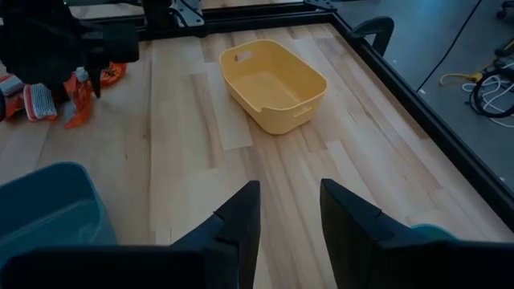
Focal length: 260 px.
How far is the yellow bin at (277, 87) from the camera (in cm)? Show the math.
Actual size ~ 15.8 cm
Edge pixels: (238, 45), (309, 119)
Apparent size = sqrt((309 - 238)**2 + (119 - 45)**2) = 103 px
Depth = focal length * actual size / apparent size = 260 * 15.8 / 103 = 39.9 cm
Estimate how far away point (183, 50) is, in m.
0.498
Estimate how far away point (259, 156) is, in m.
0.343
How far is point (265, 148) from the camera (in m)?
0.351
